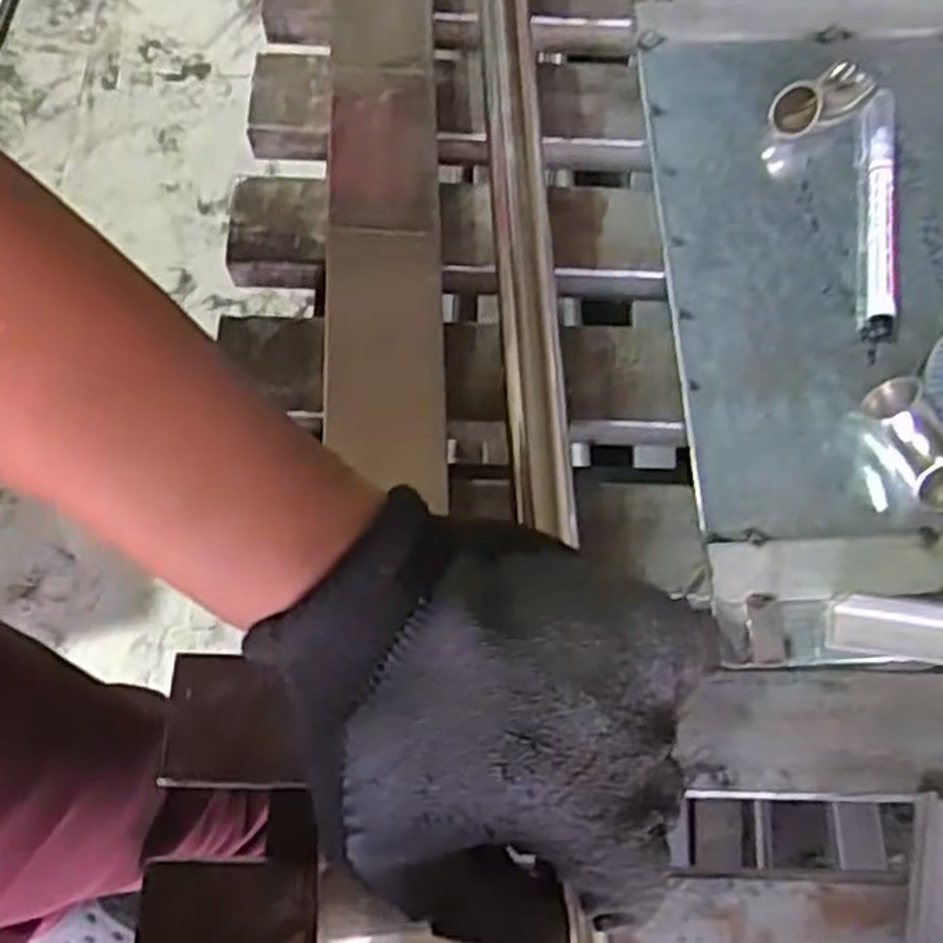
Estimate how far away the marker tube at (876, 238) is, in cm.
42.0
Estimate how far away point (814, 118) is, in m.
0.415
